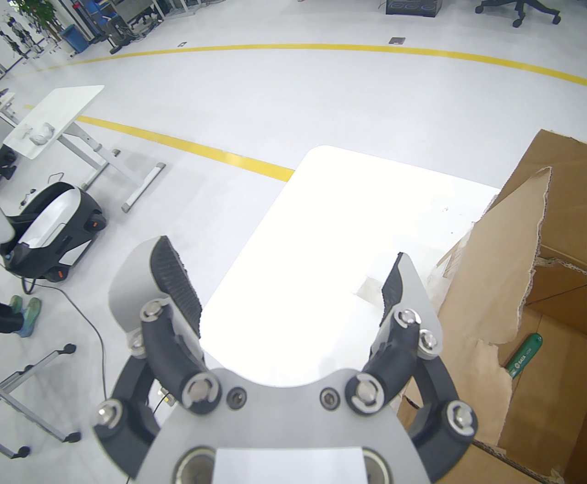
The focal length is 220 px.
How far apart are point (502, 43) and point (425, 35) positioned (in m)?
0.587

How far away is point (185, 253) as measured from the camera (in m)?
1.296

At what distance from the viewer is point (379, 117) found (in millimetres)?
1397

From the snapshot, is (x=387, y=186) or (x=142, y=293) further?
(x=387, y=186)

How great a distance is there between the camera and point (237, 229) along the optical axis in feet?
4.193

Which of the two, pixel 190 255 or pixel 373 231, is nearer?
pixel 373 231

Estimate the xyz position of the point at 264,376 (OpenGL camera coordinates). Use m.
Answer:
(-0.041, -0.252, -0.408)

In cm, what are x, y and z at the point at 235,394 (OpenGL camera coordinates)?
(-1.4, -4.3, -6.0)

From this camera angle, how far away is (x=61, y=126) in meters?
1.073

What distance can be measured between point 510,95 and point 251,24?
272.2 centimetres

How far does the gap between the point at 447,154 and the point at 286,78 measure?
55.33 inches

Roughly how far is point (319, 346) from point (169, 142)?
2.017 meters

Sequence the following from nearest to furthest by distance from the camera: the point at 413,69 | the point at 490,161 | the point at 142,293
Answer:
the point at 142,293
the point at 490,161
the point at 413,69

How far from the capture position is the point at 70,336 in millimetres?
1252

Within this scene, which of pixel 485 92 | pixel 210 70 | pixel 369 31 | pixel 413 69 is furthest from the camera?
pixel 210 70

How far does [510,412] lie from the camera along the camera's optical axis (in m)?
0.291

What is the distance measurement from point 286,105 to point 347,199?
148.6 cm

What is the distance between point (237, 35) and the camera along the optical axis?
7.762 feet

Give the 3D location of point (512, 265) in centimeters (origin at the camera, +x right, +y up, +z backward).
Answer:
(17.5, -1.7, -15.8)

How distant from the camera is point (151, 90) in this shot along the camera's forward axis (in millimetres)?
2289

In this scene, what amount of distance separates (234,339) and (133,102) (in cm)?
296.4

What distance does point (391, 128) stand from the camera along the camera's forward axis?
133.5 centimetres

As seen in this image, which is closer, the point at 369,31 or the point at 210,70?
the point at 369,31
